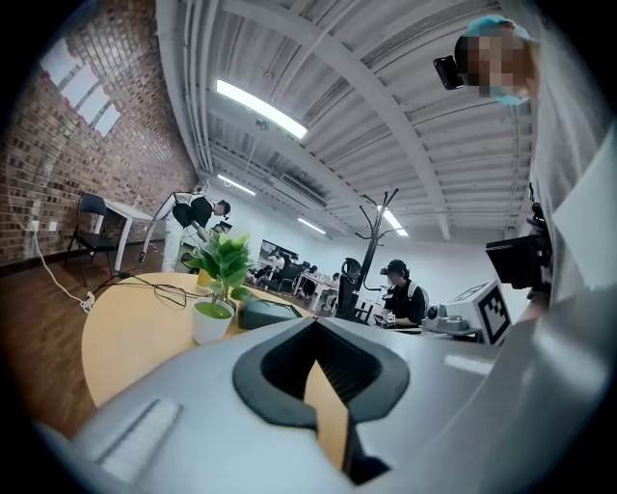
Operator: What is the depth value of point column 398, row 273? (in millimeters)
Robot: 1368 millimeters.
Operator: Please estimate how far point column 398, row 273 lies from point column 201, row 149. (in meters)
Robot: 4.604 meters.
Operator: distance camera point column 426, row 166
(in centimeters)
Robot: 164.8 centimeters.
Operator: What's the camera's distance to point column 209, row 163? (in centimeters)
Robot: 330.3 centimeters.
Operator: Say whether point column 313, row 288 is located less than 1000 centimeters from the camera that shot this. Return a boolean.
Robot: True
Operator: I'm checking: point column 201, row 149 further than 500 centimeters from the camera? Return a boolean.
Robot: False
